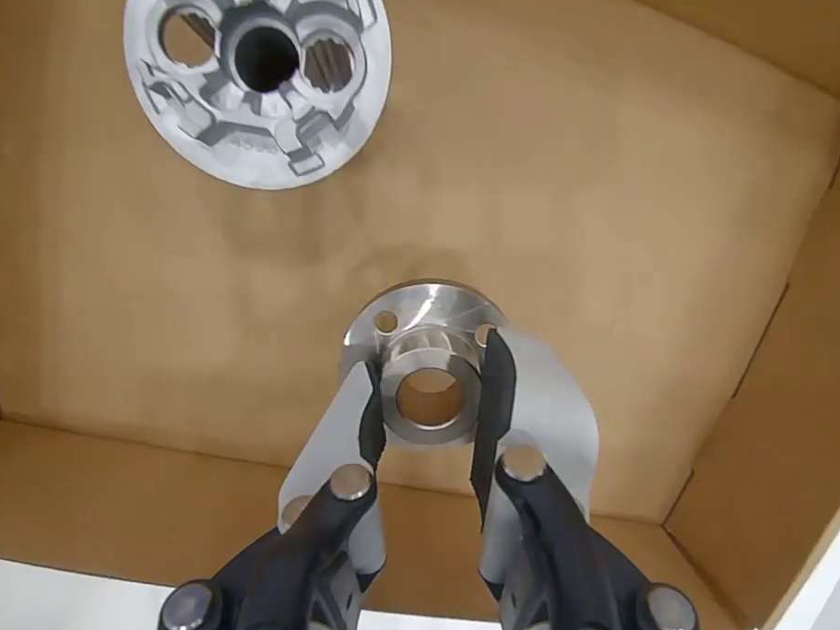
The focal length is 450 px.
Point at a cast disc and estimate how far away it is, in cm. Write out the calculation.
Location: (259, 131)
Edge pixels: (123, 44), (391, 44)
Span in the image = 391 − 123 = 268 px
Real span ≈ 6.0 cm
Depth = focal length × real span / span in the image = 450 × 6.0 / 268 = 10.1 cm
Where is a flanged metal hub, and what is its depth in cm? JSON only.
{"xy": [423, 314], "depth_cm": 13.3}
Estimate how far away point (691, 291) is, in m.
0.194
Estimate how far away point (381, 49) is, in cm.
10.2
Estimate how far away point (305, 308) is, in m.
0.182
